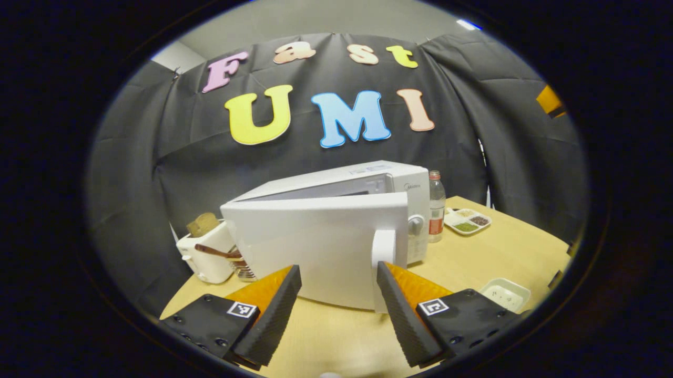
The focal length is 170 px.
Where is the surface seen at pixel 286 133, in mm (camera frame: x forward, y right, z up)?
(714, -229, 305)

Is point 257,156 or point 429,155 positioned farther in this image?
point 429,155

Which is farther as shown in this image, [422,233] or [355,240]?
[422,233]

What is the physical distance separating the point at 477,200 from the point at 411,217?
102.6cm

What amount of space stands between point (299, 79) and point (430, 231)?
991 millimetres

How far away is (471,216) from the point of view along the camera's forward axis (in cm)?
49.0

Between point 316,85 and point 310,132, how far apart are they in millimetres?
321

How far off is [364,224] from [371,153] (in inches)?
26.76

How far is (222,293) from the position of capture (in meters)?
0.32

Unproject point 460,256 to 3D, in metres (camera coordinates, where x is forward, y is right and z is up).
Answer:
(0.336, 0.342, -0.205)

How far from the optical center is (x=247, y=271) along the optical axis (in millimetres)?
390

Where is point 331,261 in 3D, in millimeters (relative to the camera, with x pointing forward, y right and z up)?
(206, -6, -105)

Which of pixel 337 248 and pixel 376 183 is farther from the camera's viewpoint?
pixel 376 183

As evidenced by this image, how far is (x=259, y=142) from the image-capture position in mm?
688

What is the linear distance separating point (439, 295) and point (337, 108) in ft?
2.83

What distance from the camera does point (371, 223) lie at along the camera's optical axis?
0.17 metres

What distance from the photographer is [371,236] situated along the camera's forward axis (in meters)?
0.18

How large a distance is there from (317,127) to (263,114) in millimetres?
287

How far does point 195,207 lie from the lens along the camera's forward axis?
24.12 inches

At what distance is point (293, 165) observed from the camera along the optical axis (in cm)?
73.4

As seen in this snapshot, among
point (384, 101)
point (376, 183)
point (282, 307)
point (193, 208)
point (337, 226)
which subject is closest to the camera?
point (282, 307)

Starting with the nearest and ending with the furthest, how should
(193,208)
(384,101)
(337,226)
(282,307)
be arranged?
(282,307) → (337,226) → (193,208) → (384,101)

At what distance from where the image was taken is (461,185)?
86.0 cm
